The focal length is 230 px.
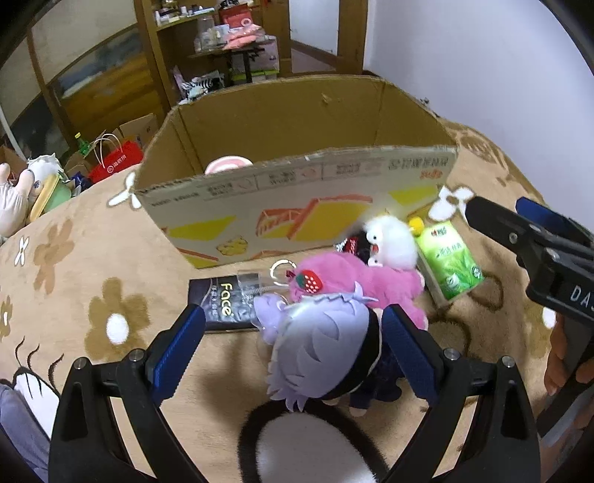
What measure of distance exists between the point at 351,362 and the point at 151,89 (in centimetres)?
137.9

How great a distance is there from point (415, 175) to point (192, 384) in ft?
0.812

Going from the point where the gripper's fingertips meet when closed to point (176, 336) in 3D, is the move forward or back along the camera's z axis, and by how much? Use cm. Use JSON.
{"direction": "back", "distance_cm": 5.3}

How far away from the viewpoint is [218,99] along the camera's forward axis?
20.0 centimetres

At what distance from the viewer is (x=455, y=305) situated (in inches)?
6.93

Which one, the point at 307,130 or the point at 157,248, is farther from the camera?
the point at 307,130

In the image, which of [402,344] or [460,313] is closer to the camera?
[402,344]

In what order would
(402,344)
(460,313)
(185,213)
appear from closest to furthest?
(402,344) < (185,213) < (460,313)

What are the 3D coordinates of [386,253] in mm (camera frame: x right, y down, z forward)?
(75, 8, 175)

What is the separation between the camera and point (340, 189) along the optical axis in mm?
153

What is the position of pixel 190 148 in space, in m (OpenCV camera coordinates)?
(-0.122, -0.111, 0.236)

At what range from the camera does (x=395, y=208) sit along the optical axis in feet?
0.605

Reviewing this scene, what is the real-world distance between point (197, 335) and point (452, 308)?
0.214 metres

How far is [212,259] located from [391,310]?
16.0cm

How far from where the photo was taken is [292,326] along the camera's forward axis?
12.0 cm

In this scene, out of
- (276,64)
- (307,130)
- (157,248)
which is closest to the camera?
(157,248)

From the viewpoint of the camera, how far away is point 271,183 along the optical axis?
13.8cm

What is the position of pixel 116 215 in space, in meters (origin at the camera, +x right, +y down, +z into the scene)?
(-0.259, -0.039, 0.259)

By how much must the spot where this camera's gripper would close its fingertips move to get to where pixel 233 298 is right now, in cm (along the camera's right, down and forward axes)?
(-4.8, 0.9, 4.4)

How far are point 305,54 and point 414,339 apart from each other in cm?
222.0

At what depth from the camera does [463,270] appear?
0.534ft

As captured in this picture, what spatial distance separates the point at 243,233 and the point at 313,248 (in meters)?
0.074

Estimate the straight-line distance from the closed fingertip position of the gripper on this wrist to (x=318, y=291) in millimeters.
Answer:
28

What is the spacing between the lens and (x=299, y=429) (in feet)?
0.444

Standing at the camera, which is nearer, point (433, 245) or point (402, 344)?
point (402, 344)

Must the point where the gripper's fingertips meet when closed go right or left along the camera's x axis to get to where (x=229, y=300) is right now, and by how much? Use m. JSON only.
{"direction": "left", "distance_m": 0.051}

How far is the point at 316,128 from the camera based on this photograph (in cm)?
25.6
